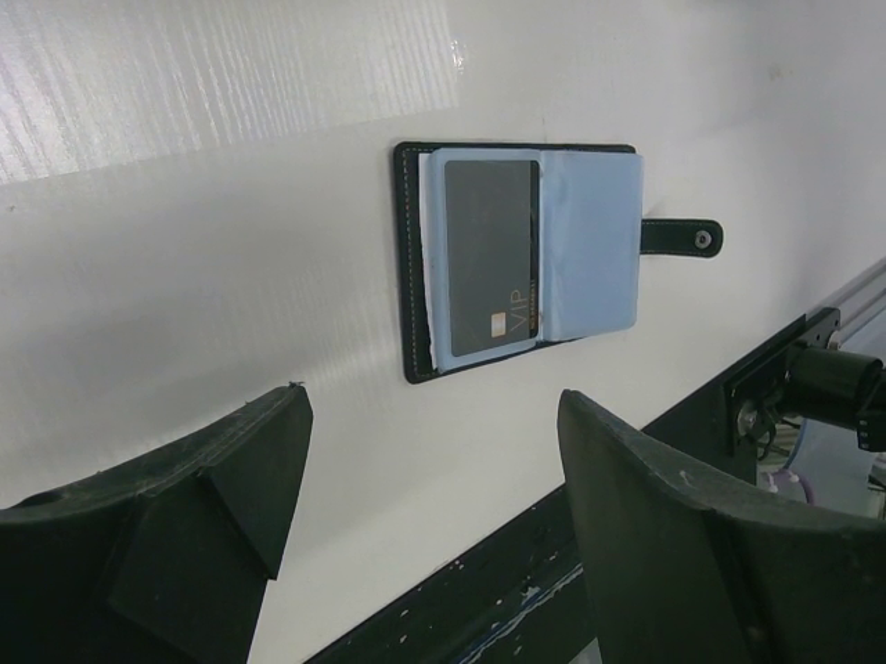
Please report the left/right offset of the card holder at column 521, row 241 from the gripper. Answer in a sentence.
The lateral move that lines the hand up with the card holder at column 521, row 241 is 3.7 cm to the right.
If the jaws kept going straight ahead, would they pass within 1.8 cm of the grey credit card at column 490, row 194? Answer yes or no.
No.
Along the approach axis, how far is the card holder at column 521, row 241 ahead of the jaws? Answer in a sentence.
The fingertips would draw even with the card holder at column 521, row 241 after a forward move of 11.6 cm.
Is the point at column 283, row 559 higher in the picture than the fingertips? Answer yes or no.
No.
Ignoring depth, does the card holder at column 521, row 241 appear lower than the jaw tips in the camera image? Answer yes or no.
No.
